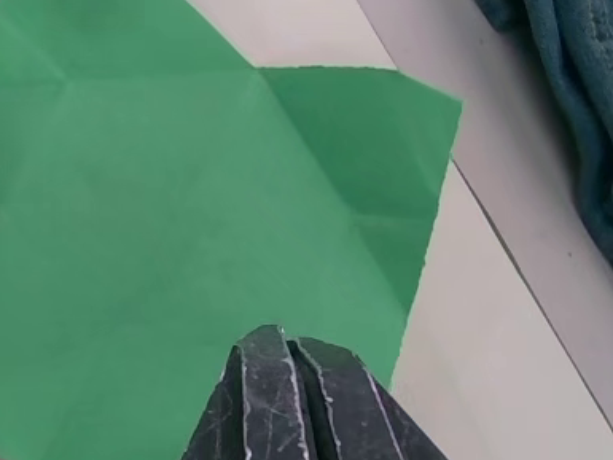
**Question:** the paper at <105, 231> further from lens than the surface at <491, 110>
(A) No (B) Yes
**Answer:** (A) No

